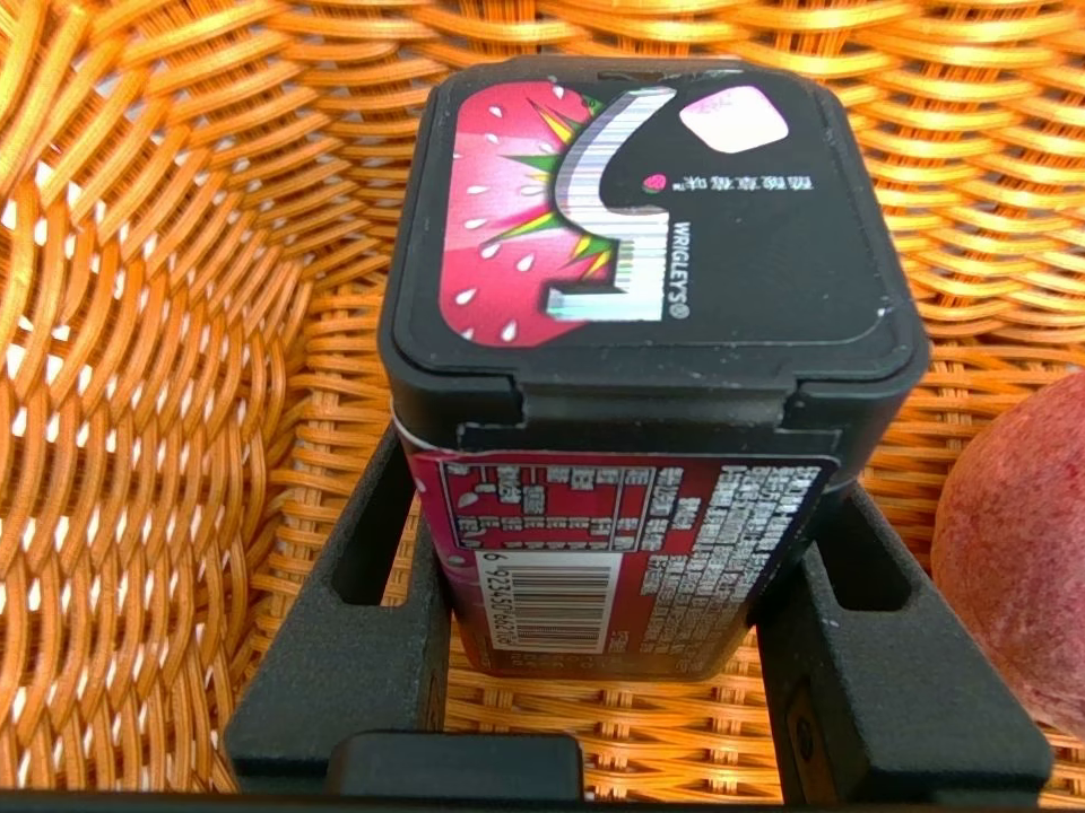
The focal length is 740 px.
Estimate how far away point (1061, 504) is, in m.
0.106
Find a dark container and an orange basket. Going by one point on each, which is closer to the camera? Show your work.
Dark container: at (653, 342), depth: about 6.2 cm
Orange basket: at (106, 171), depth: about 11.3 cm
Depths: 6.2 < 11.3
Closer to the camera: dark container
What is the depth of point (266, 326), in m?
0.153
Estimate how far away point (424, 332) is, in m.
0.063
